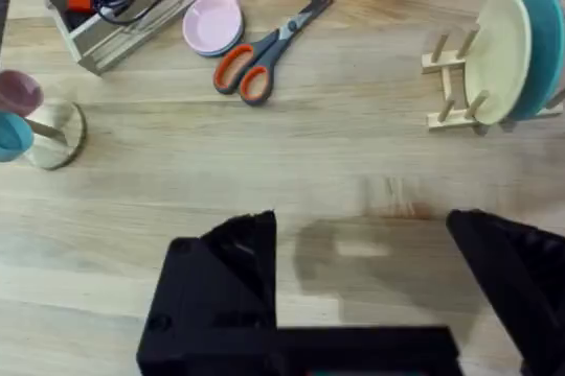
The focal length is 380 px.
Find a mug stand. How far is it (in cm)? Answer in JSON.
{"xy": [46, 131], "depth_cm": 50.5}
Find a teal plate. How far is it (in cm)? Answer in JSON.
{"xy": [548, 52], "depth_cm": 30.4}
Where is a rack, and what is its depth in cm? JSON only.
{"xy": [457, 99], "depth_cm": 40.8}
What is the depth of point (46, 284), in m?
0.499
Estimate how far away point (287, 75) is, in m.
0.467
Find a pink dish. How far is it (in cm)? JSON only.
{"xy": [213, 24], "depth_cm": 49.0}
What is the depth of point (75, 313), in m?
0.483
